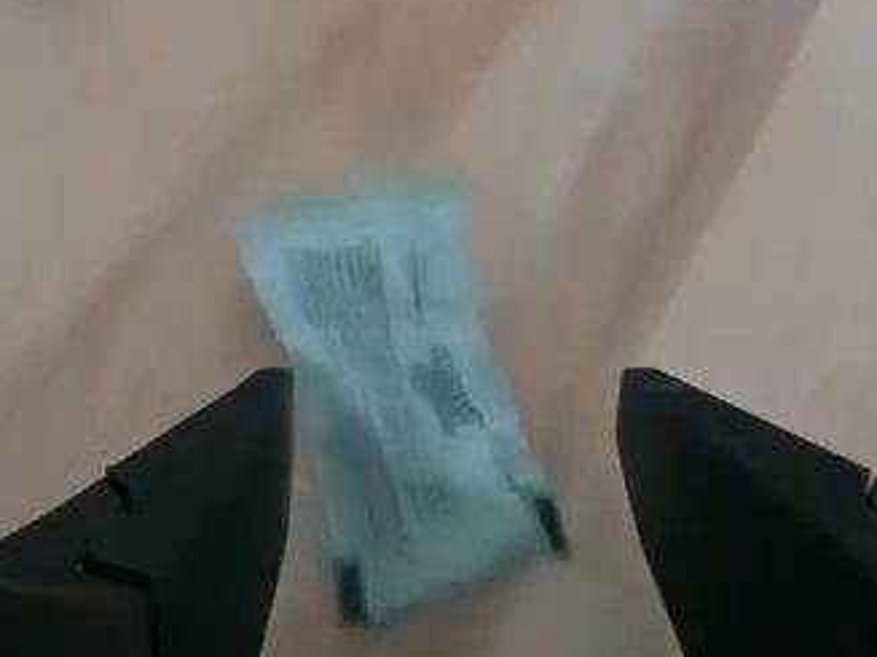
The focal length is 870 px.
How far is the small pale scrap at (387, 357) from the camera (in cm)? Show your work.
Actual span ≈ 5.6 cm
Endpoints: (340, 197), (455, 583)
Apparent span = √((455 − 340)² + (583 − 197)²) = 403 px
Depth = focal length × actual span / apparent span = 870 × 5.6 / 403 = 12.1 cm
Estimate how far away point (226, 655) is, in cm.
7.8
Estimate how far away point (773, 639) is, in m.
0.07
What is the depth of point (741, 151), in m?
0.14
